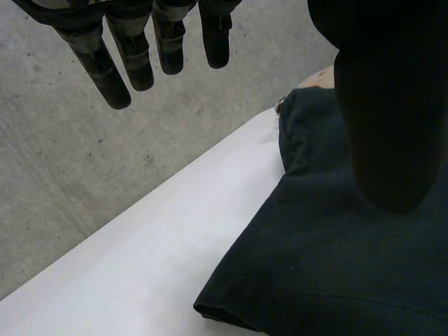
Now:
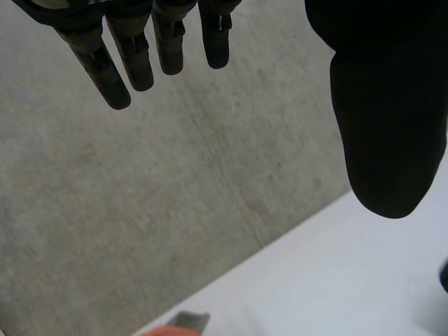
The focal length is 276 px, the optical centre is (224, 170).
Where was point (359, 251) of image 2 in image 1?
[167, 222]
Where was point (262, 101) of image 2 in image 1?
[73, 67]
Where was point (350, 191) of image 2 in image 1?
[185, 166]
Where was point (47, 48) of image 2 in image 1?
out of view
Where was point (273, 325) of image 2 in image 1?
[53, 325]
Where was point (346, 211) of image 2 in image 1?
[174, 185]
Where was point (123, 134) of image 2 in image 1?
out of view
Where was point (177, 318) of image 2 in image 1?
out of view
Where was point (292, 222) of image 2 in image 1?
[123, 203]
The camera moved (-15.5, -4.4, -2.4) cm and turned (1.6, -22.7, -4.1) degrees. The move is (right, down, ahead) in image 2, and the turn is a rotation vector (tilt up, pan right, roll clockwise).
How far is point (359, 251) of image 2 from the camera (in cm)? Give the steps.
Match in image 1: (167, 222)
Lens distortion: small
Without the rotation = (167, 222) rotated by (-1.6, 22.7, 4.1) degrees = (274, 230)
Parallax in x = 274 - 359 = -85 px
Pixels from centre = 274 - 224 = 50 px
Depth = (focal length · move right - pixels from centre · move ahead) / parallax = (276 · (-15.5) - 50 · (-2.4)) / (-85) = (-4278 - (-120)) / (-85) = -4158 / (-85) = 48.9 cm
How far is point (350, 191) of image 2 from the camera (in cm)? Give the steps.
Match in image 1: (185, 166)
Lens distortion: small
Without the rotation = (185, 166) rotated by (-1.6, 22.7, 4.1) degrees = (296, 175)
Parallax in x = 296 - 350 = -54 px
Pixels from centre = 296 - 224 = 72 px
Depth = (focal length · move right - pixels from centre · move ahead) / parallax = (276 · (-15.5) - 72 · (-2.4)) / (-54) = (-4278 - (-172.8)) / (-54) = -4105.2 / (-54) = 76.0 cm
